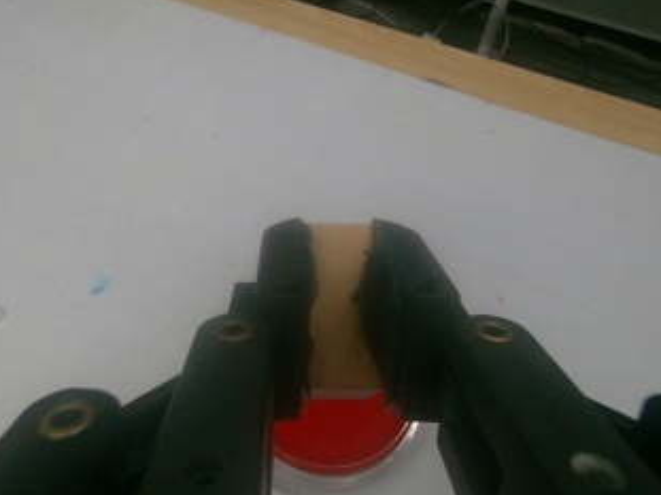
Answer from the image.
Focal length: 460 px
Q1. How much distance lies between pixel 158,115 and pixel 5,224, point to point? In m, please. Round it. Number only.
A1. 0.12

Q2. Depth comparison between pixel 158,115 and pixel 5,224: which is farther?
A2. pixel 158,115

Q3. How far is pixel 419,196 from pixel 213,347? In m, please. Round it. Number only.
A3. 0.23

